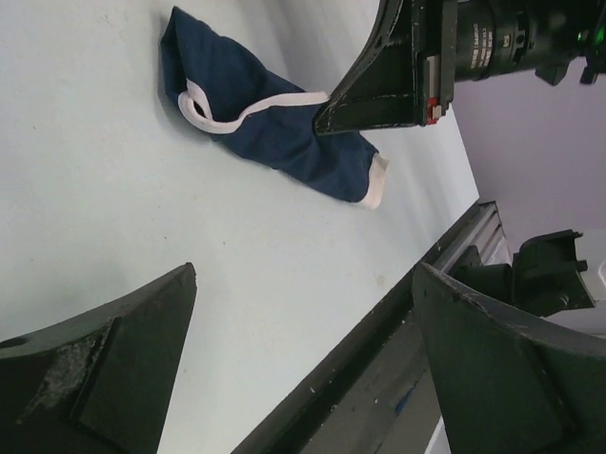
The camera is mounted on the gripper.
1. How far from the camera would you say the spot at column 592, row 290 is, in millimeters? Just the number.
385
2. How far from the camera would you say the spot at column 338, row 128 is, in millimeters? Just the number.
297
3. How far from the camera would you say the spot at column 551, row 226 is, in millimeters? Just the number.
698
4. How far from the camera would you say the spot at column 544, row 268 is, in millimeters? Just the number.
411
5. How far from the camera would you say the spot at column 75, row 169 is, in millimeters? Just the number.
180
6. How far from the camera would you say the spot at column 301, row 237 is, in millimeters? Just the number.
293
